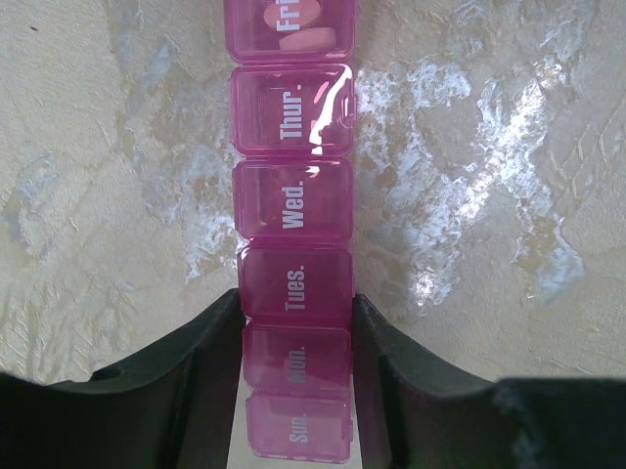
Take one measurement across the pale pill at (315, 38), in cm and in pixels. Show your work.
True size: about 1.7 cm
Edges: (279, 41), (335, 37)
Size in pixels = sqrt((335 - 279)^2 + (41 - 37)^2) = 56 px
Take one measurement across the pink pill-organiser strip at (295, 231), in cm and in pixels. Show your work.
True size: about 3.8 cm
Edges: (238, 231), (352, 231)
Size in pixels = 352 - 238 = 114 px
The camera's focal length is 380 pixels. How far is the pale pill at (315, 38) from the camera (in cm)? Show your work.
Distance = focal length * true size / size in pixels = 380 * 1.7 / 56 = 11.5 cm
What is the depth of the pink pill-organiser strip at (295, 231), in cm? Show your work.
Distance = focal length * true size / size in pixels = 380 * 3.8 / 114 = 12.7 cm
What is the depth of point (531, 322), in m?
0.145
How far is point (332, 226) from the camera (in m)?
0.123
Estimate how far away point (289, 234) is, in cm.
12.6
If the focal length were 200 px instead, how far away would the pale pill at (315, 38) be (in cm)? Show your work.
Distance = focal length * true size / size in pixels = 200 * 1.7 / 56 = 6.1 cm
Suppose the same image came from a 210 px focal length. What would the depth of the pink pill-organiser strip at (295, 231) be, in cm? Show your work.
Distance = focal length * true size / size in pixels = 210 * 3.8 / 114 = 7.0 cm
